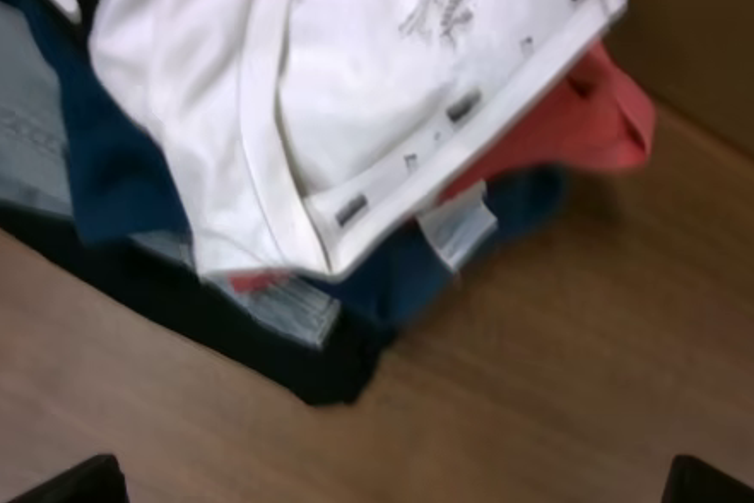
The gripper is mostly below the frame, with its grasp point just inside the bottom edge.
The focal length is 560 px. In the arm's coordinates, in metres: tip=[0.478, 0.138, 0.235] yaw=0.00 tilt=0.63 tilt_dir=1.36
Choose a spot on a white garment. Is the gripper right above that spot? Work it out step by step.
White garment: pixel (289, 77)
Where the gripper would land: (336, 405)
Gap right in the picture ≈ -0.026 m
Gap up in the picture ≈ 0.123 m
Picture right, in the arm's axes = (cos(yaw), sin(yaw)) = (cos(0.00), sin(0.00)) = (1.000, 0.000)
Picture up, in the arm's axes = (-sin(yaw), cos(yaw)) = (0.000, 1.000)
Move = gap right × picture right + gap up × picture up = -0.026 × (1.000, 0.000) + 0.123 × (0.000, 1.000) = (-0.026, 0.123) m
Target = tip + move = (0.478, 0.138) + (-0.026, 0.123) = (0.452, 0.261) m
Distance to move = √((-0.026)² + 0.123²) = 0.126 m
Lined up (within 0.02 m)? 0.126 ≥ 0.02, so no
